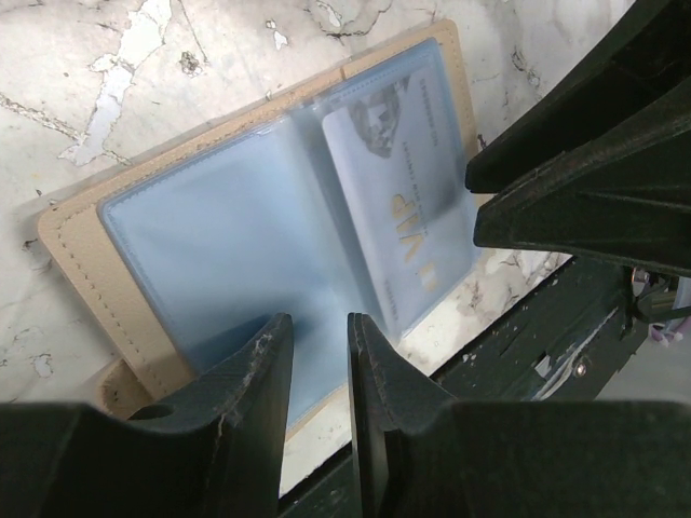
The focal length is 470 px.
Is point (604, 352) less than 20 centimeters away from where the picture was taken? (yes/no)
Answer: No.
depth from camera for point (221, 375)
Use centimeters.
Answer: The depth is 9.2 centimeters.
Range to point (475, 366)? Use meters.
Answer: 0.242 meters or so.
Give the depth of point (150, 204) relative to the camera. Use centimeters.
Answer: Around 11.8 centimeters.
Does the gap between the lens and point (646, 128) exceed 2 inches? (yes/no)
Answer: Yes.
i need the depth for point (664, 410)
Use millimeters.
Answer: It's 34 millimeters away.
